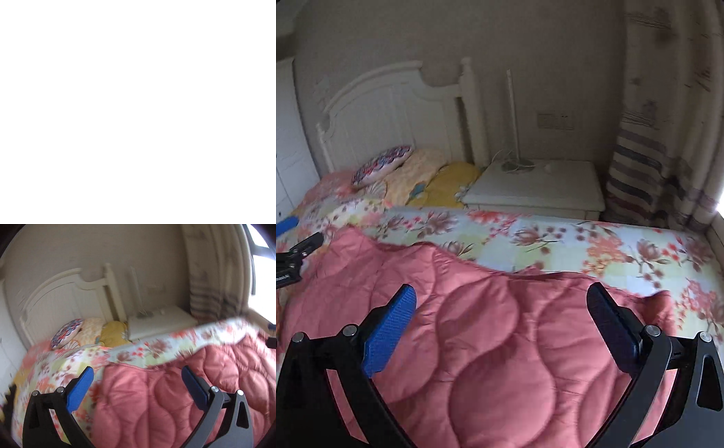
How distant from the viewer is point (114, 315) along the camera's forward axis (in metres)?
0.992

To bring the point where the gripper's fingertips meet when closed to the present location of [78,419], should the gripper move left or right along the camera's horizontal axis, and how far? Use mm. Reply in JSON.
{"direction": "left", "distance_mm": 147}

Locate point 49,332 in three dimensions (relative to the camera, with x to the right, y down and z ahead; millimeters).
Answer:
(-1076, -65, 971)

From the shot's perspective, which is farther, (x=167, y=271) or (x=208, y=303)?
(x=167, y=271)

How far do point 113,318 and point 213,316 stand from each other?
2.924ft

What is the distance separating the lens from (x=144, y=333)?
0.729m

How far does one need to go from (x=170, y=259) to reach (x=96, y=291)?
76.1 centimetres

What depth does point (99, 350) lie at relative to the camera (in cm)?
39.7

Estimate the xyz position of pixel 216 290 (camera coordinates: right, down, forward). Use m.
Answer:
(0.556, -0.331, 0.540)

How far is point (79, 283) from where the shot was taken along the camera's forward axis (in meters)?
0.777

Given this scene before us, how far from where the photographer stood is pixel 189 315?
2.617 feet

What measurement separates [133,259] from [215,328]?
2.764 feet

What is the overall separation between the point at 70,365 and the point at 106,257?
0.907 meters

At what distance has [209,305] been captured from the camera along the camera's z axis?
2.182 feet

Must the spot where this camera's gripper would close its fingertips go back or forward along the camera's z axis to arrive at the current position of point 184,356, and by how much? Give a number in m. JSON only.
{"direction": "forward", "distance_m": 0.163}

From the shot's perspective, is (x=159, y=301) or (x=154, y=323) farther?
(x=159, y=301)

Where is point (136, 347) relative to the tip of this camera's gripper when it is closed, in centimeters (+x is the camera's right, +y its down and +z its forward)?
(-0.3, 0.1, 24.6)

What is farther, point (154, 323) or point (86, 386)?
point (154, 323)

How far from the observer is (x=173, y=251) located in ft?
2.353

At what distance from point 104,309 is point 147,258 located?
624mm

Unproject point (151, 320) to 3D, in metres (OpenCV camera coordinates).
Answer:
(0.115, -0.139, 0.855)

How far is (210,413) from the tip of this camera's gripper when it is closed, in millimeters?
101

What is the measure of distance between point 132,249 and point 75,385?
3.399 ft

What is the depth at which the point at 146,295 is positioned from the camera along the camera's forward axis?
0.943m

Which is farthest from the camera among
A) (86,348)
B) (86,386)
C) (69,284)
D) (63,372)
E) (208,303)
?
(69,284)

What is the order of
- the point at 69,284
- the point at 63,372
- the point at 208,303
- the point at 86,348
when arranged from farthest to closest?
the point at 69,284, the point at 208,303, the point at 86,348, the point at 63,372

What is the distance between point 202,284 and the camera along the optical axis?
62.5 cm
